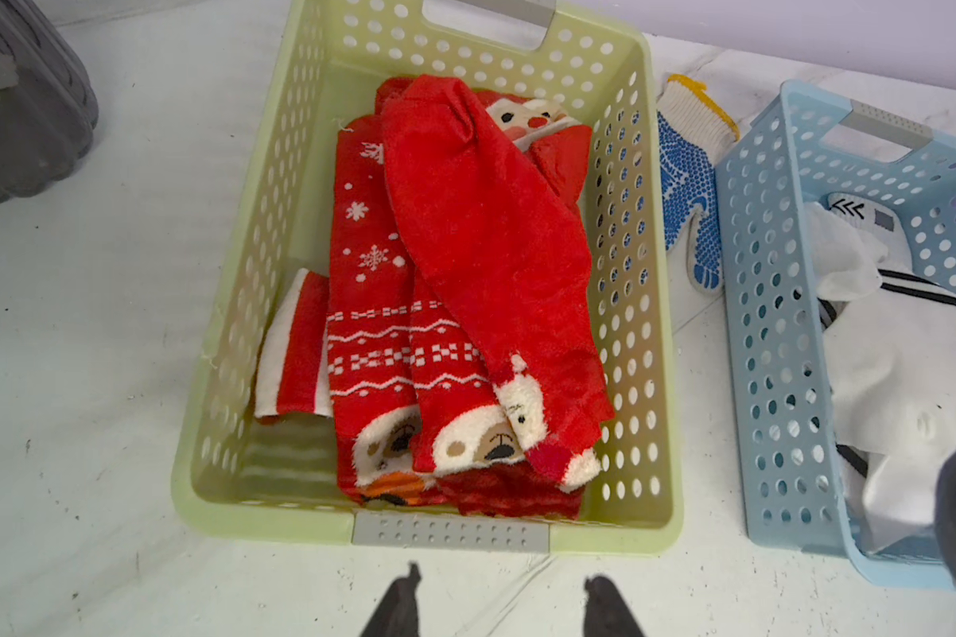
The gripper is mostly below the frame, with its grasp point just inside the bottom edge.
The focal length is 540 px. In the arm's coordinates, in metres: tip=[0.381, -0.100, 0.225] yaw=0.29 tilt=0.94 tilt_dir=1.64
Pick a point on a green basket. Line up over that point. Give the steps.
Green basket: pixel (451, 531)
Spot straight below the gripper: (392, 585)
Error right in the picture: about 0.013 m
Error up in the picture: about 0.018 m
Picture right, in the arm's axes = (cos(yaw), sin(yaw)) = (cos(0.29), sin(0.29)) = (0.958, 0.286)
Picture up, in the arm's axes = (-sin(yaw), cos(yaw)) = (-0.286, 0.958)
Move = error right * picture right + error up * picture up = 0.013 * (0.958, 0.286) + 0.018 * (-0.286, 0.958) = (0.007, 0.021) m
Target = tip + move = (0.381, -0.100) + (0.007, 0.021) = (0.388, -0.079) m
Distance to move = sqrt(0.007^2 + 0.021^2) = 0.022 m
Lined up before moving (within 0.02 m)? 0.022 >= 0.02, so no
